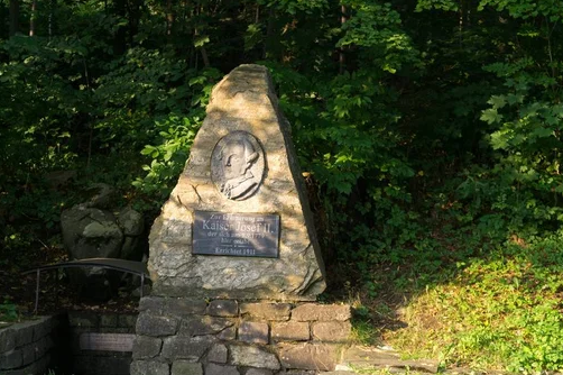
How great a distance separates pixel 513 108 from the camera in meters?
12.2

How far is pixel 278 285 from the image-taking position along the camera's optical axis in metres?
8.58

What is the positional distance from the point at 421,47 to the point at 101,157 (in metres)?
6.22

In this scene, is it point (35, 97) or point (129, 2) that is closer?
point (35, 97)

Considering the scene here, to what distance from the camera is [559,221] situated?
11354 mm

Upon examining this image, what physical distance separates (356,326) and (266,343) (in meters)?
0.96

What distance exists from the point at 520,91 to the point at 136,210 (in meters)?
5.89

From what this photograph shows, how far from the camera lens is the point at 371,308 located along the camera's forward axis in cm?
962

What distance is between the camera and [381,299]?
1007cm

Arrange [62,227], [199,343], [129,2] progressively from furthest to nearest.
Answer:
1. [129,2]
2. [62,227]
3. [199,343]

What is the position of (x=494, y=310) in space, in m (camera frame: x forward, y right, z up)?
(9.17, 2.36, -1.36)

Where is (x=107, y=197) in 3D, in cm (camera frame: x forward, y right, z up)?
(1294, -270, -15)

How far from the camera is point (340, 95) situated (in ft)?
35.1

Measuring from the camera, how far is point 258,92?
8.70m

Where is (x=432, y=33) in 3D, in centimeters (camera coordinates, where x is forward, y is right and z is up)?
(1272, 232, 237)

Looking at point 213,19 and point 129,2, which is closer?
point 213,19

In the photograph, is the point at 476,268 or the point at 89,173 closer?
the point at 476,268

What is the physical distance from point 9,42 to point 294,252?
20.3 ft

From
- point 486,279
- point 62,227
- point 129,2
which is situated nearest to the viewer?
point 486,279

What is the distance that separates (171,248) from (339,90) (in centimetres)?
342

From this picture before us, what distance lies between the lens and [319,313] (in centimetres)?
845

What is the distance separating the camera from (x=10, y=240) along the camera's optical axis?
12.9 metres

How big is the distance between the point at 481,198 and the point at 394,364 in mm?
4778
